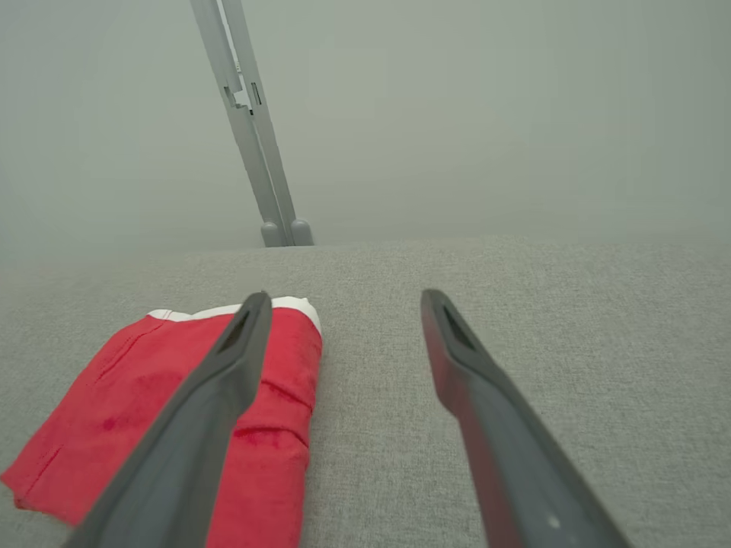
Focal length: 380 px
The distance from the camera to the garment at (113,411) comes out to 212 mm.
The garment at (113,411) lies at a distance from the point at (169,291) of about 195 mm.
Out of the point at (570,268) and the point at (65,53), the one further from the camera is the point at (65,53).
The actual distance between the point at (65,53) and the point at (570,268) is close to 851 mm.
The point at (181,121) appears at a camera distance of 667 mm.
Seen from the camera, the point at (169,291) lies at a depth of 387 mm.
